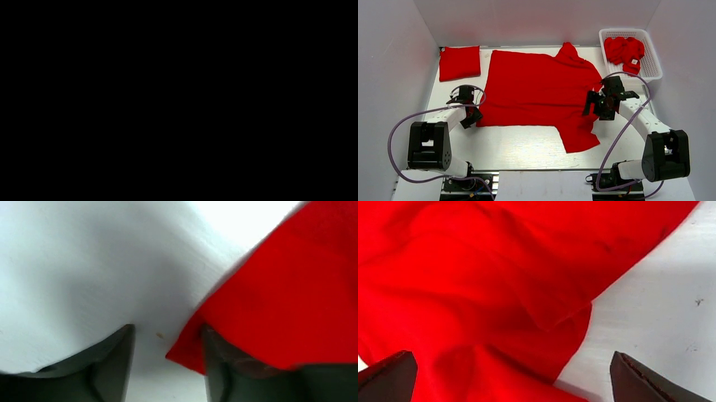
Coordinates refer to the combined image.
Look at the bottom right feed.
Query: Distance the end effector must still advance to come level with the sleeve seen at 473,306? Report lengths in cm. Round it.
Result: That'd be 6 cm.
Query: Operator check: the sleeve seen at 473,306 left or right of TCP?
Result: Left, no doubt.
